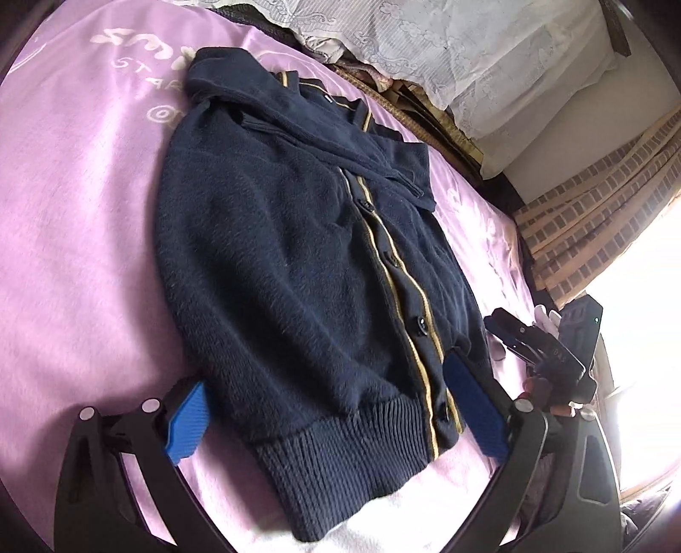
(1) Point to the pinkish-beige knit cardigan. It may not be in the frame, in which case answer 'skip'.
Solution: skip
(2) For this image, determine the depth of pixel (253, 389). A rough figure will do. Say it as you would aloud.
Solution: ninety millimetres
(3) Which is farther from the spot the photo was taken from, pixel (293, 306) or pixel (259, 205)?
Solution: pixel (259, 205)
